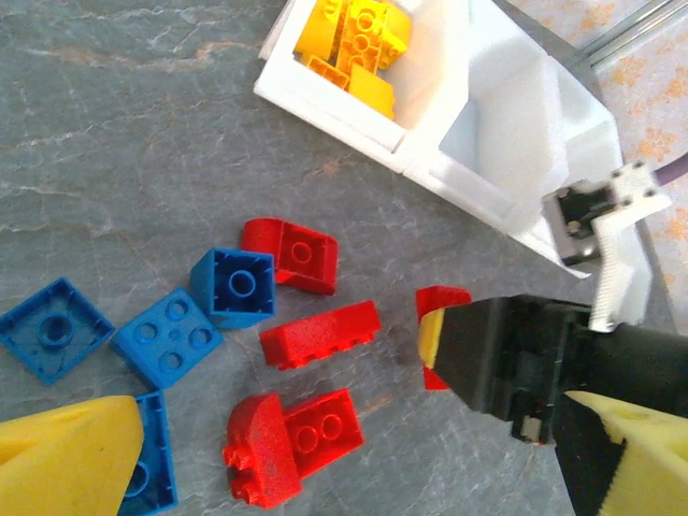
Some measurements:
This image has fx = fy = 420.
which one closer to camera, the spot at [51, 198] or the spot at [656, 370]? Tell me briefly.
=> Looks like the spot at [656, 370].
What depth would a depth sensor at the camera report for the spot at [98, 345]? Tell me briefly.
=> About 17.8 cm from the camera.
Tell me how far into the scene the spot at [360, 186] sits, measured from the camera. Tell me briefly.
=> Estimated at 32.3 cm.
